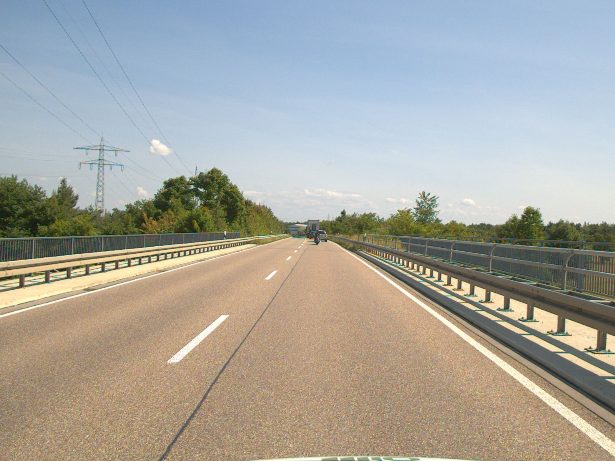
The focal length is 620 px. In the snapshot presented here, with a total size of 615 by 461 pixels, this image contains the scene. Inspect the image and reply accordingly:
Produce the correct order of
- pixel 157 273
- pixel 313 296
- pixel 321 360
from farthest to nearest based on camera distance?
1. pixel 157 273
2. pixel 313 296
3. pixel 321 360

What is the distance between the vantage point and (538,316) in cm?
1017

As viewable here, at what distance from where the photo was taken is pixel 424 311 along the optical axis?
1144 cm

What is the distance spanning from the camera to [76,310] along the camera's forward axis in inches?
455

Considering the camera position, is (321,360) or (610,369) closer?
(610,369)

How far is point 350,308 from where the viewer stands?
11966mm

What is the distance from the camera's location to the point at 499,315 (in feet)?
34.3

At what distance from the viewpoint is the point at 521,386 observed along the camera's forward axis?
6.09 meters

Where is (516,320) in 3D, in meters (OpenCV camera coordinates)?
(3.39, 1.39, 9.93)

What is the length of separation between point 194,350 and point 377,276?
12418 mm

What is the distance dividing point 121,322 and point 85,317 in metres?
0.96

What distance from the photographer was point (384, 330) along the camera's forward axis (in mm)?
9364

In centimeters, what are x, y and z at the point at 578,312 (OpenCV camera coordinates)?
(336, 97, 754)

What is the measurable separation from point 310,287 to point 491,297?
4.97m

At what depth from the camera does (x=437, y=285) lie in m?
16.0

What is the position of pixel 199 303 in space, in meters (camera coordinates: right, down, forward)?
(-2.16, 1.41, 12.61)

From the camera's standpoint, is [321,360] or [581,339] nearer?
[321,360]

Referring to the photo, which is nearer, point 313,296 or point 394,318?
point 394,318

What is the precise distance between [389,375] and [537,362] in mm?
1888

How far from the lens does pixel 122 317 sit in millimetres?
10604

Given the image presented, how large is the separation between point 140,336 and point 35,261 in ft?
22.3

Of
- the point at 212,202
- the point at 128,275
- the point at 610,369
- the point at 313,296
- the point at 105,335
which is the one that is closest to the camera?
the point at 610,369

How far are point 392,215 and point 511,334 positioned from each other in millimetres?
70069
